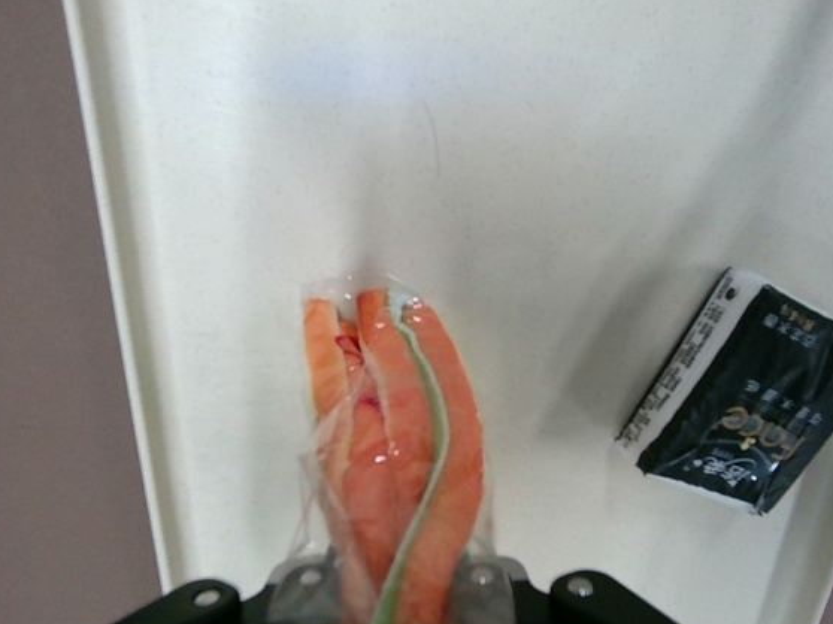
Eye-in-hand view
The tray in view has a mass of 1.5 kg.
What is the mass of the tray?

1.5 kg

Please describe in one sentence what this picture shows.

A gripper holds a clear plastic bag with orange-red contents and a pale green strip above a whitish tray, in which a small dark packet with printed text lies to the right.

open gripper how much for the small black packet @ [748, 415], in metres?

0.056

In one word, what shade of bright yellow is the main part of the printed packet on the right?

Black

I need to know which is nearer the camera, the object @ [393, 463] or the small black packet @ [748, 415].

object @ [393, 463]

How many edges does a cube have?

Twelve edges

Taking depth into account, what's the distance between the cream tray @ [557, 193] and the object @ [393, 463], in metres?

0.101

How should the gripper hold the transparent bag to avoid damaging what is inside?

Gently, with light pressure.

